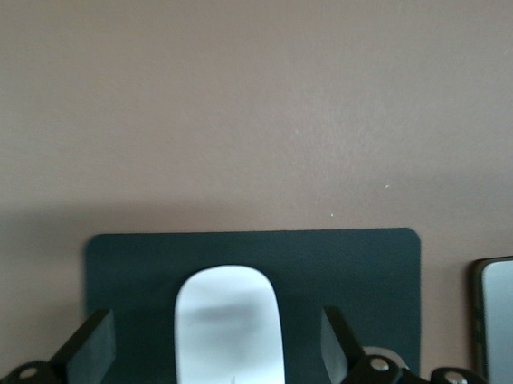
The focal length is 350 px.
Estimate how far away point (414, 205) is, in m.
0.225
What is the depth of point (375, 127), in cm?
22.1
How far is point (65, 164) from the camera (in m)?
0.203
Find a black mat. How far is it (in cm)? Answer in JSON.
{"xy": [131, 269], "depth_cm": 20.8}
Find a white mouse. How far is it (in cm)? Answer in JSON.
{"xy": [228, 327], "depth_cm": 19.7}
